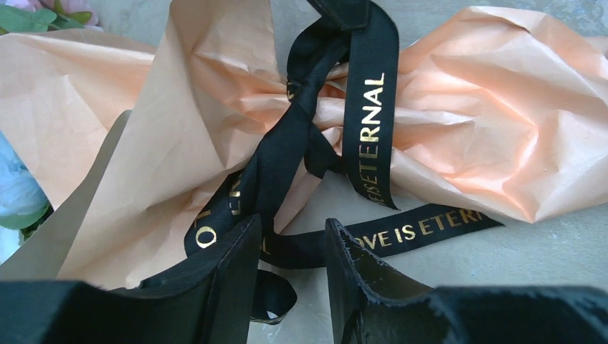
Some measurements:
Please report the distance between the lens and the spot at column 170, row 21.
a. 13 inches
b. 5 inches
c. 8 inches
b. 5 inches

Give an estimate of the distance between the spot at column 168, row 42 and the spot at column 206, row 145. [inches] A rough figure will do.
2 inches.

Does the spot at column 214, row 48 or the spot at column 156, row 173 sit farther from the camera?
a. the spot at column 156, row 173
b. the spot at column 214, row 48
b. the spot at column 214, row 48

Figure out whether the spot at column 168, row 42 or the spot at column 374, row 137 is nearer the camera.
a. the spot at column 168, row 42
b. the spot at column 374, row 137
a. the spot at column 168, row 42

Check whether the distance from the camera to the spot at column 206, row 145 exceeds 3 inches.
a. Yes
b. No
a. Yes

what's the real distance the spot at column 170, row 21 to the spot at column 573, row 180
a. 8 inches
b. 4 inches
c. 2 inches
a. 8 inches

